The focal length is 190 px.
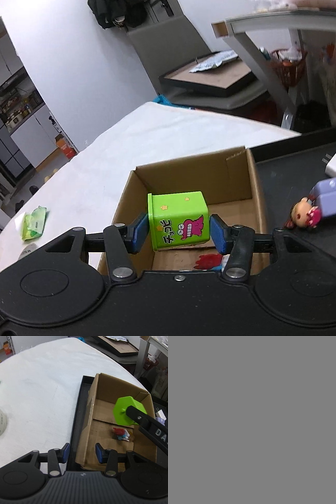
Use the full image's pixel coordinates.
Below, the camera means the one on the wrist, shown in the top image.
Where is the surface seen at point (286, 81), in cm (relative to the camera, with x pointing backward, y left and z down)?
(-46.2, -35.7, -26.8)

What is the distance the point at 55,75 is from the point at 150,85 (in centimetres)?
87.6

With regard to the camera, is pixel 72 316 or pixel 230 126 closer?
pixel 72 316

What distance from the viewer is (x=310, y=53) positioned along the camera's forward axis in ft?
1.513

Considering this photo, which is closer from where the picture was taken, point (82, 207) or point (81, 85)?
point (82, 207)

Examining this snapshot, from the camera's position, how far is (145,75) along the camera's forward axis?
1625 millimetres

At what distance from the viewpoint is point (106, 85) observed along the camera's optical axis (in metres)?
1.481

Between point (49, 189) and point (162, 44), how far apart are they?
2.645 feet

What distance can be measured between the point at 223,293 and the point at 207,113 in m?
0.484

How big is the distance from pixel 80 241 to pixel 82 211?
0.382m

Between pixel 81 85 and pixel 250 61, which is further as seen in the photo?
pixel 81 85

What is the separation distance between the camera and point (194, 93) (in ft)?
2.378

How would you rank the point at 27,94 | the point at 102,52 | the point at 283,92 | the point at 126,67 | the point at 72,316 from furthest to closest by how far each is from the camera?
the point at 27,94, the point at 126,67, the point at 102,52, the point at 283,92, the point at 72,316

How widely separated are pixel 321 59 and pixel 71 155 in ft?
7.721

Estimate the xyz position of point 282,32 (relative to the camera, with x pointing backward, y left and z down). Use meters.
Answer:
(-0.526, -0.448, -0.552)

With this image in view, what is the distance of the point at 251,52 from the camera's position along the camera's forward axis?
0.359m

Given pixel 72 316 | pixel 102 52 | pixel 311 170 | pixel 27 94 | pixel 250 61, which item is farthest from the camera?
pixel 27 94

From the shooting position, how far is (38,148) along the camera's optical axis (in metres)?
2.319

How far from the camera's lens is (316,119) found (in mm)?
539

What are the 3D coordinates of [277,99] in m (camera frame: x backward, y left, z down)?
(-0.523, -0.352, -0.227)

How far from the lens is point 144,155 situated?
47.0cm

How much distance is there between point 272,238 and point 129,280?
2.74 inches

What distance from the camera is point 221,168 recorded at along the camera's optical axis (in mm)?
225
